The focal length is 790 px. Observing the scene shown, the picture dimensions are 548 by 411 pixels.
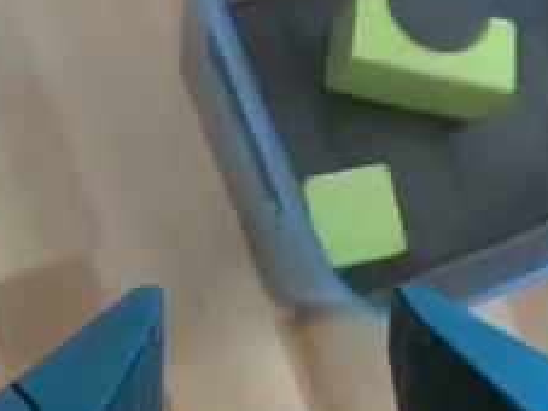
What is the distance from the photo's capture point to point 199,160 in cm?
28.0

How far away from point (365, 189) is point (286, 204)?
59 millimetres

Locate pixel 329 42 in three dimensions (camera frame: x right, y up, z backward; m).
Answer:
(0.021, 0.063, -0.306)

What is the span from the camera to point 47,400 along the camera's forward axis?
7.1cm

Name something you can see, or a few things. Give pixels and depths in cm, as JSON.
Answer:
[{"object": "light green arch block", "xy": [421, 51], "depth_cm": 27.9}, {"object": "small green cube", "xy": [353, 213], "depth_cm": 25.8}]

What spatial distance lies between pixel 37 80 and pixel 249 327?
113mm

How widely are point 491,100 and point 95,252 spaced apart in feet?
0.497

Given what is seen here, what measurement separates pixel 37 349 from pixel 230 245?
74 millimetres

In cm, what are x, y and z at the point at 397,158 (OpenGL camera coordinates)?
(4.6, 1.8, -30.2)

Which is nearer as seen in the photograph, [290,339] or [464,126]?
[290,339]

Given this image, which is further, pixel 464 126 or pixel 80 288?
pixel 464 126

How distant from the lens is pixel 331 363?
277 mm

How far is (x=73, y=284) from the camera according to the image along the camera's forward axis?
25.8 cm

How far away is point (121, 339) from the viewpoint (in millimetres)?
86

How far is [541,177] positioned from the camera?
1.042 ft

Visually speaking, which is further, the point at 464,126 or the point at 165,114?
the point at 464,126

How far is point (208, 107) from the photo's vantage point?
0.284m

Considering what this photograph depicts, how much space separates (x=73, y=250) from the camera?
0.853 ft
